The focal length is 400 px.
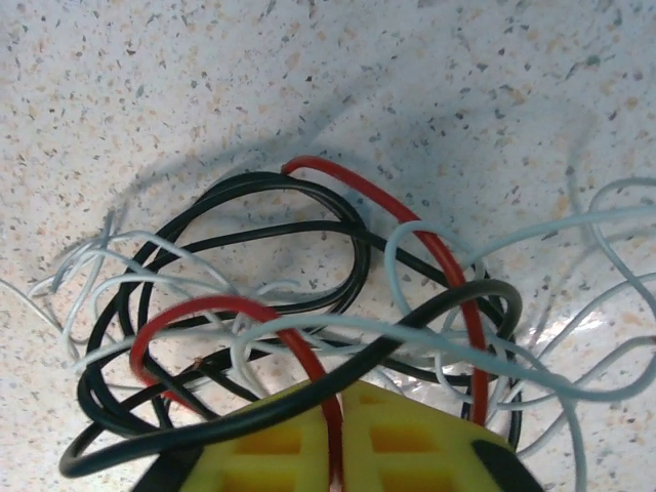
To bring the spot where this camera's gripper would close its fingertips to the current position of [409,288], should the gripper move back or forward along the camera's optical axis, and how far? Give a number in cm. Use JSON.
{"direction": "forward", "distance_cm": 3.3}

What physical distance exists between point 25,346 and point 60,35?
0.129 meters

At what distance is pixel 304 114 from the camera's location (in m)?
0.123

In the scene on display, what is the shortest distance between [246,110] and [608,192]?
0.108 meters

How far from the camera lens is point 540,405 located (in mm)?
124

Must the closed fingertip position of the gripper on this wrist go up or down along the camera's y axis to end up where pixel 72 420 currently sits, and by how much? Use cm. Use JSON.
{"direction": "down", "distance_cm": 4.1}

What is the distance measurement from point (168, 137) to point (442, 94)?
0.295ft

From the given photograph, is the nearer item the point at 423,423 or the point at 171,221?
the point at 423,423

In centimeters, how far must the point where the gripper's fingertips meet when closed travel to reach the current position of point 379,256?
4.9

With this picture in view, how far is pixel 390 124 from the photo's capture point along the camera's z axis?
118 millimetres

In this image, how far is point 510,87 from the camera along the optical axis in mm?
108

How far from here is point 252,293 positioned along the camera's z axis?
0.461 ft

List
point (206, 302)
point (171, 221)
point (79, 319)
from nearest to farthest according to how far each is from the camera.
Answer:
1. point (206, 302)
2. point (171, 221)
3. point (79, 319)

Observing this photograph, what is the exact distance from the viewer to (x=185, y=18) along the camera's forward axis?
0.414 feet

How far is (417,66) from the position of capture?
0.113 metres

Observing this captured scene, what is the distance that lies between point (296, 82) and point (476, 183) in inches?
2.42

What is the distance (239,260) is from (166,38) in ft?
0.250

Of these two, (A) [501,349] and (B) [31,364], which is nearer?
(A) [501,349]

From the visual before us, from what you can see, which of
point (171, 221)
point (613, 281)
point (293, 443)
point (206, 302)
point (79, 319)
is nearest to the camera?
point (293, 443)

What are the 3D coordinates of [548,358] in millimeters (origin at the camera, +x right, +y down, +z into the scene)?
(66, 33, 120)

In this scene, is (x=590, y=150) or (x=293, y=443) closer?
(x=293, y=443)

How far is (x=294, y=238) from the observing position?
0.132 m

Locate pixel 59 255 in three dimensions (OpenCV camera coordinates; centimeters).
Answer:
(-10.7, 0.2, 15.8)

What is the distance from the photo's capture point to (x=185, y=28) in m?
0.127

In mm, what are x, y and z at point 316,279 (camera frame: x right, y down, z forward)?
(-4, 10, 134)

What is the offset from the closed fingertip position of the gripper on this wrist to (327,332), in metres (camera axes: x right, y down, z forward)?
(-0.002, -0.007, 0.041)

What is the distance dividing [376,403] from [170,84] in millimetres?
118
